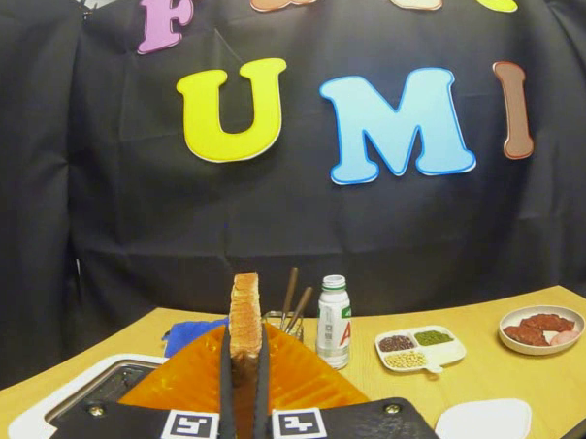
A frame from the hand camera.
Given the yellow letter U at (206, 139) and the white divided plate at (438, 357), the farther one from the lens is the yellow letter U.
